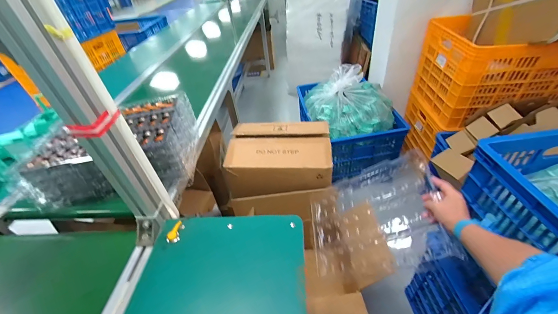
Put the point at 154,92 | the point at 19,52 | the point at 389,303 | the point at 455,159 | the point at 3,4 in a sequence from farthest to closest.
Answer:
the point at 154,92 > the point at 455,159 > the point at 389,303 > the point at 19,52 > the point at 3,4

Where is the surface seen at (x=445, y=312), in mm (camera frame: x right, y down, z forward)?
(550, 513, 828)

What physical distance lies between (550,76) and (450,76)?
1.708 ft

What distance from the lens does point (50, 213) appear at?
0.659m

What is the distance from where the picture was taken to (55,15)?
326 millimetres

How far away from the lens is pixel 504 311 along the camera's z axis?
0.269 m

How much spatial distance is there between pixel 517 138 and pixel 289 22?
7.411ft

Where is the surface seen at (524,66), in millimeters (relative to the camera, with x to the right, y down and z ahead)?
(1245, -458, 1268)

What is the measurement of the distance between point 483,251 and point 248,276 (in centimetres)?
43.7

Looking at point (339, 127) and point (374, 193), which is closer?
point (374, 193)

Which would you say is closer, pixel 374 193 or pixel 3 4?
pixel 3 4

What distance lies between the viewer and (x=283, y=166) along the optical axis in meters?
0.962

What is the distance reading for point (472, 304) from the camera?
669 mm

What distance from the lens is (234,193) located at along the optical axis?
39.88 inches

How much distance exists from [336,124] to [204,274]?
109.2 centimetres

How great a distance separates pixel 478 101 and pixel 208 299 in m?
1.549

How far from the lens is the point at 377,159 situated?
1.516 m

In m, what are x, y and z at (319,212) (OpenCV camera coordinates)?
(0.137, 0.190, 0.855)

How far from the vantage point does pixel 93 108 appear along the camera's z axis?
1.222 ft

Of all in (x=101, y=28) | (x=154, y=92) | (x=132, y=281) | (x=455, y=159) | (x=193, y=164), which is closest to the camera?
(x=132, y=281)

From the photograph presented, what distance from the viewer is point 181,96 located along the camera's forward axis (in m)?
0.769

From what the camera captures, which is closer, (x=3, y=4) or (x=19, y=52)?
(x=3, y=4)

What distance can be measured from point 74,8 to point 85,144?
6.719ft
